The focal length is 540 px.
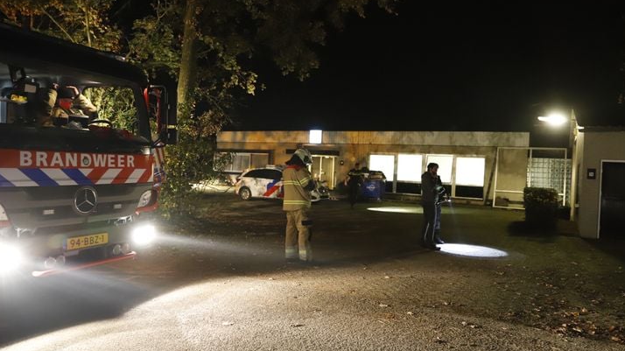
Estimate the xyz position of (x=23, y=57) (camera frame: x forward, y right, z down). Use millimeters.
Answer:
(5904, -3163, -1291)

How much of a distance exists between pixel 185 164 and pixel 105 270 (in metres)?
5.22

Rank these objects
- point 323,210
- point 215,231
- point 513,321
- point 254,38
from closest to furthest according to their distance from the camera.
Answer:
point 513,321 < point 215,231 < point 254,38 < point 323,210

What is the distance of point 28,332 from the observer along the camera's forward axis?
538 centimetres

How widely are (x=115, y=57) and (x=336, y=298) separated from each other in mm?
4329

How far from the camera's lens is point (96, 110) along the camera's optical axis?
750cm

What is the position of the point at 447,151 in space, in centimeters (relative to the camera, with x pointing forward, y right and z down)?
(2495, 628, -110)

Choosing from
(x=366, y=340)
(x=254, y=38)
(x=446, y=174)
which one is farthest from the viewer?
(x=446, y=174)

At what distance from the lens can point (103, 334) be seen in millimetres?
5307

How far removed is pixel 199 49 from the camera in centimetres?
1521

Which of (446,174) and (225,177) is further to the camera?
(446,174)

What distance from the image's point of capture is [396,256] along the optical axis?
33.8ft

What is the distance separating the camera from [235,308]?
631 centimetres

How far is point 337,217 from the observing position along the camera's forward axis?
17.2 m

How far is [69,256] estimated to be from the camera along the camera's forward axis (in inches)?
248

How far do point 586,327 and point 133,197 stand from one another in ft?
18.8

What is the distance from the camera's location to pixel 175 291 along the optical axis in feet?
23.4

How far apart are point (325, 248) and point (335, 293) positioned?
3.90m

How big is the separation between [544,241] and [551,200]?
2.60m

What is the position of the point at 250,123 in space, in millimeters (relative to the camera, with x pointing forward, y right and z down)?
(34608, -3966, -3317)

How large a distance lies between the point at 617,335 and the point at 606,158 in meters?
8.46

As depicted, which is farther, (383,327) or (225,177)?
(225,177)
